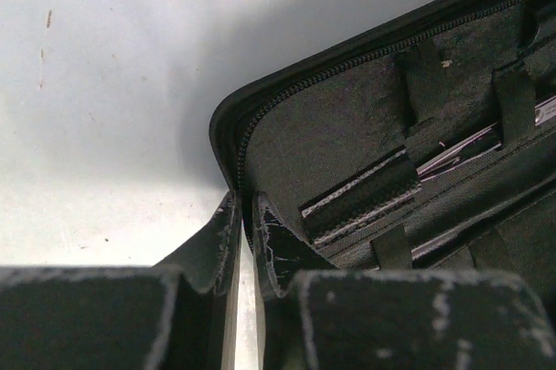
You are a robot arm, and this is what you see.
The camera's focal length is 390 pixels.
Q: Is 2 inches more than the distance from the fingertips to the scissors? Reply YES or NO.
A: NO
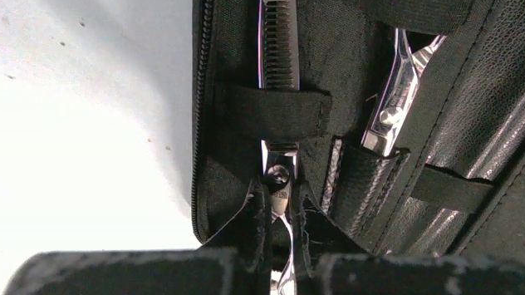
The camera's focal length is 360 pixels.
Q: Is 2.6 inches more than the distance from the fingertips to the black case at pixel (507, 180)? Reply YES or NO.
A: NO
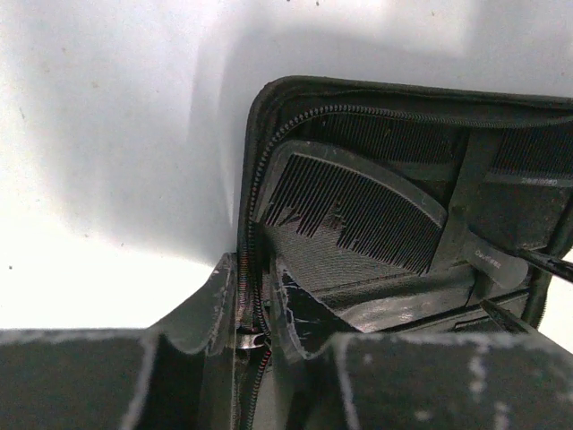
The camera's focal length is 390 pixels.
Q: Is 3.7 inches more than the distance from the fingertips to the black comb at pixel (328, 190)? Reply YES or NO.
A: YES
